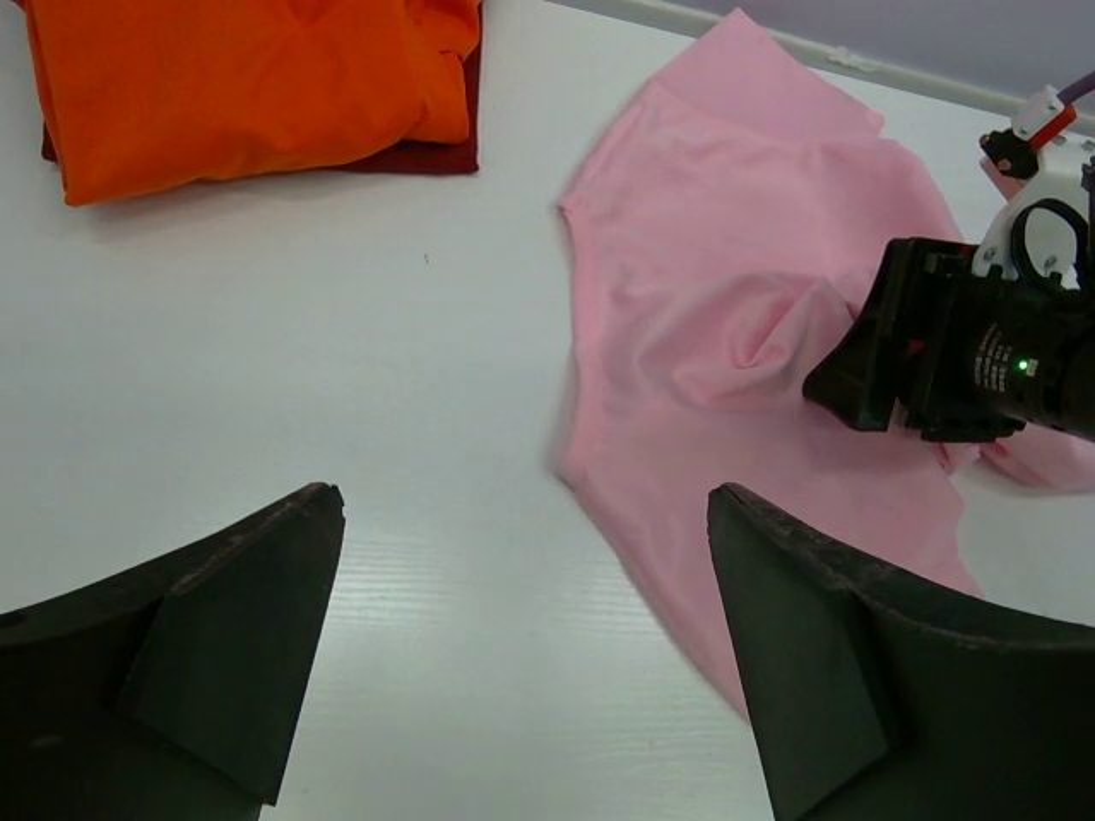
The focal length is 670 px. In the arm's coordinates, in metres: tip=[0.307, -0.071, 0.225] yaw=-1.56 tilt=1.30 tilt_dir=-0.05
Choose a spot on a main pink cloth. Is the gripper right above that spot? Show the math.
Main pink cloth: pixel (736, 209)
Where the gripper would land: (454, 611)
Gap right in the picture ≈ 0.181 m
Gap up in the picture ≈ 0.274 m
Picture right, in the arm's axes = (cos(yaw), sin(yaw)) = (cos(-1.56), sin(-1.56)) = (0.011, -1.000)
Picture up, in the arm's axes = (-sin(yaw), cos(yaw)) = (1.000, 0.011)
Move = gap right · picture right + gap up · picture up = 0.181 · (0.011, -1.000) + 0.274 · (1.000, 0.011) = (0.276, -0.178) m
Goal = tip + move = (0.307, -0.071) + (0.276, -0.178) = (0.583, -0.249) m
Distance to move = √(0.276² + (-0.178)²) = 0.328 m
Lined up (within 0.02 m)? 0.328 ≥ 0.02, so no
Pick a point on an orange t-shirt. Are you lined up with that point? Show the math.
Orange t-shirt: pixel (165, 93)
Where the gripper would land: (454, 611)
Gap right in the picture ≈ -0.167 m
Gap up in the picture ≈ 0.248 m
Picture right, in the arm's axes = (cos(yaw), sin(yaw)) = (cos(-1.56), sin(-1.56)) = (0.011, -1.000)
Picture up, in the arm's axes = (-sin(yaw), cos(yaw)) = (1.000, 0.011)
Move = gap right · picture right + gap up · picture up = -0.167 · (0.011, -1.000) + 0.248 · (1.000, 0.011) = (0.246, 0.170) m
Goal = tip + move = (0.307, -0.071) + (0.246, 0.170) = (0.553, 0.099) m
Distance to move = √(0.246² + 0.170²) = 0.299 m
Lined up (within 0.02 m)? 0.299 ≥ 0.02, so no
